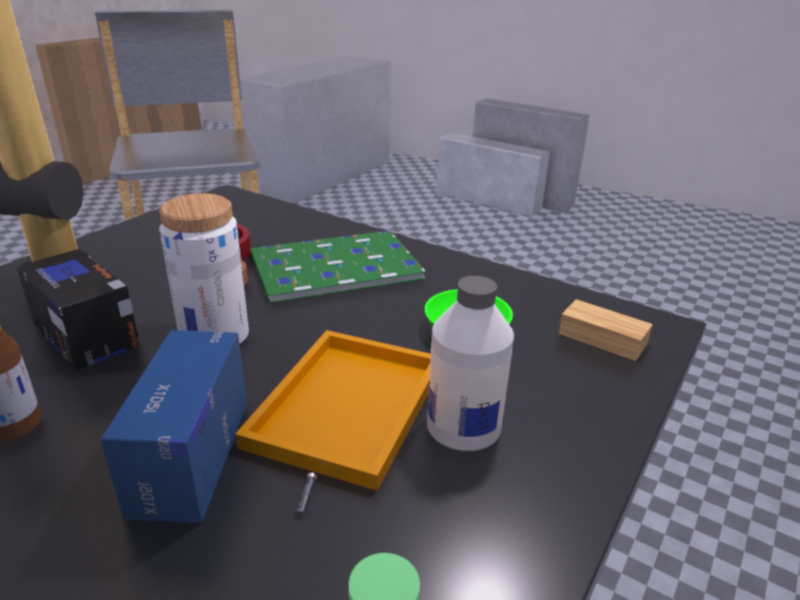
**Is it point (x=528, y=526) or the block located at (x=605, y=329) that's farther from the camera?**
The block located at (x=605, y=329) sits farther back.

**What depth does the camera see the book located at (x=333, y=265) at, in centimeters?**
Depth: 78.7cm.

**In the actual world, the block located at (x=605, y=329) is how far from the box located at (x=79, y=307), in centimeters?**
The distance is about 51.3cm.

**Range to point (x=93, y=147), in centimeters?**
The depth is 301.7cm.

